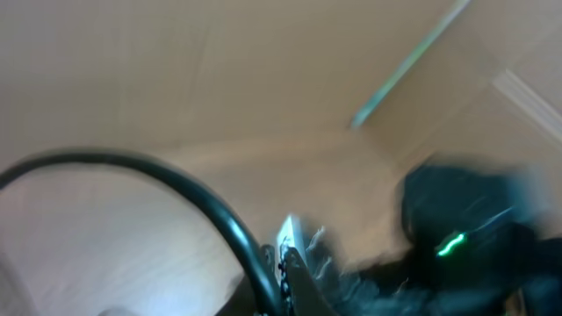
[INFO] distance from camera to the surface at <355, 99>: 100.9 cm
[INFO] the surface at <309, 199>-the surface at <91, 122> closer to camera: the surface at <91, 122>
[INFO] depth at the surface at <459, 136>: 89.5 cm
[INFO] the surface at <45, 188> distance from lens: 56.6 cm
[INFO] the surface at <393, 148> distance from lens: 108.8 cm
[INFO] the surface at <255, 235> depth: 68.9 cm
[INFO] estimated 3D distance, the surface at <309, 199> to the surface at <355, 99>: 41.5 cm
